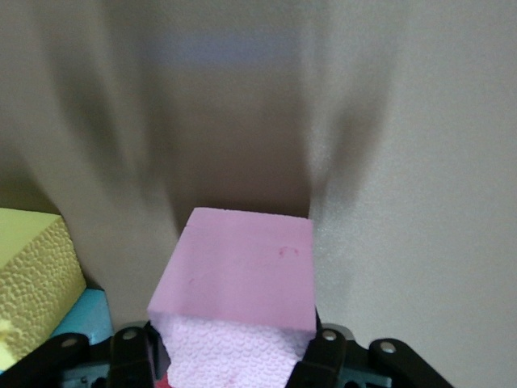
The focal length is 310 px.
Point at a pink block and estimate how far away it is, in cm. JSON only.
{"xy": [239, 267], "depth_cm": 13.0}
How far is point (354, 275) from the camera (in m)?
0.180
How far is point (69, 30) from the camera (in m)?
0.127
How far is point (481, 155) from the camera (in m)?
0.138
